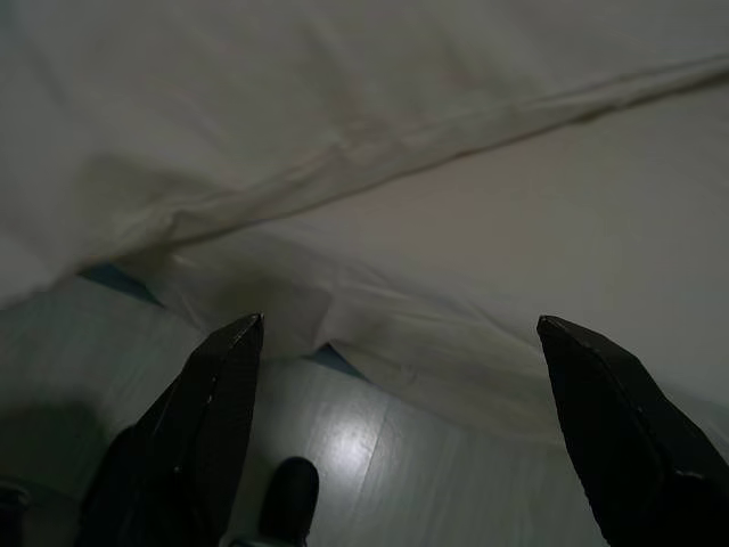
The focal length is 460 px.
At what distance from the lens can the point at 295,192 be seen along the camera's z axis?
240mm

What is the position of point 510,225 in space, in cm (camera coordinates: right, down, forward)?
(9.5, -2.9, 30.2)

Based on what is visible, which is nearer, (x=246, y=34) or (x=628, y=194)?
(x=246, y=34)

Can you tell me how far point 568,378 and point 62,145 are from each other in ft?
0.648

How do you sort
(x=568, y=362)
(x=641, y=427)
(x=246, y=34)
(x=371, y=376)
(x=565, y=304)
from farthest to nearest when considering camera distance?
1. (x=371, y=376)
2. (x=565, y=304)
3. (x=246, y=34)
4. (x=568, y=362)
5. (x=641, y=427)

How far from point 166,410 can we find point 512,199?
10.76 inches

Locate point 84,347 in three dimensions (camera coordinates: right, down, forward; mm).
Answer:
(-409, 113, 672)

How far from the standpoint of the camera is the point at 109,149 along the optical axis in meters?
0.187

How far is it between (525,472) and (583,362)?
717mm

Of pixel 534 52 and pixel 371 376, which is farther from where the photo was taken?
pixel 371 376

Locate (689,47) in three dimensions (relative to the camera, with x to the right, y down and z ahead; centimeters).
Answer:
(19.4, -13.2, 27.5)

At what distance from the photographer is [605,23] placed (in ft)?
0.823

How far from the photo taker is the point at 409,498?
679 millimetres

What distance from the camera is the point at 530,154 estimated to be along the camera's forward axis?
1.029 ft

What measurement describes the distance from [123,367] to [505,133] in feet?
2.046

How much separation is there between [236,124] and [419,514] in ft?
2.134

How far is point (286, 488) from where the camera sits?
63.0cm

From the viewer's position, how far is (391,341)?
33.2 centimetres

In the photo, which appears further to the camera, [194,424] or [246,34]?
[246,34]

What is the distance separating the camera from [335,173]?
24.6cm

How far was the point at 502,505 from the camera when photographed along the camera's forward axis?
0.692 metres

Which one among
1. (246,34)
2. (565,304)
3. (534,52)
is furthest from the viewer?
(565,304)

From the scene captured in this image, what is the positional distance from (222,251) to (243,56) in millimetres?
129
